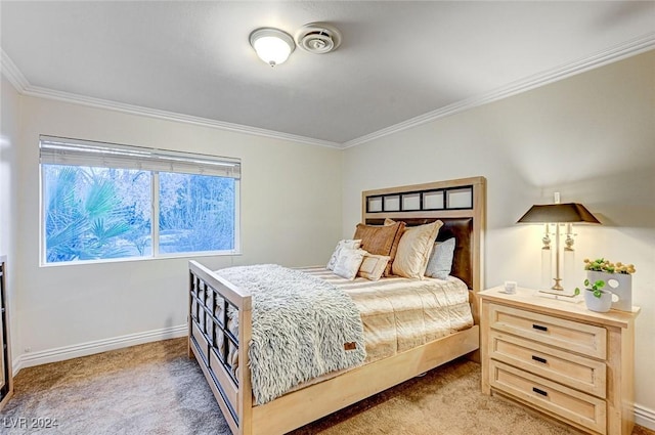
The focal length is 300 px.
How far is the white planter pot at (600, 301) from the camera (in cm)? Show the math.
Endpoints: (584, 300), (612, 300)
Actual span: about 16.6 cm
Span in pixels = 612 - 584 = 28 px
Depth = focal length * actual span / span in pixels = 300 * 16.6 / 28 = 177.9 cm
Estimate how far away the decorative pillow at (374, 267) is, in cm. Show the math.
Endpoints: (377, 255), (369, 280)
Actual span: about 24.6 cm
Span in pixels = sqrt((377 - 369)^2 + (280 - 255)^2) = 26 px
Depth = focal length * actual span / span in pixels = 300 * 24.6 / 26 = 283.8 cm
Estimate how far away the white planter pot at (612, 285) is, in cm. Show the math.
Endpoints: (586, 277), (632, 277)
Actual span: about 27.8 cm
Span in pixels = 632 - 586 = 46 px
Depth = focal length * actual span / span in pixels = 300 * 27.8 / 46 = 181.3 cm
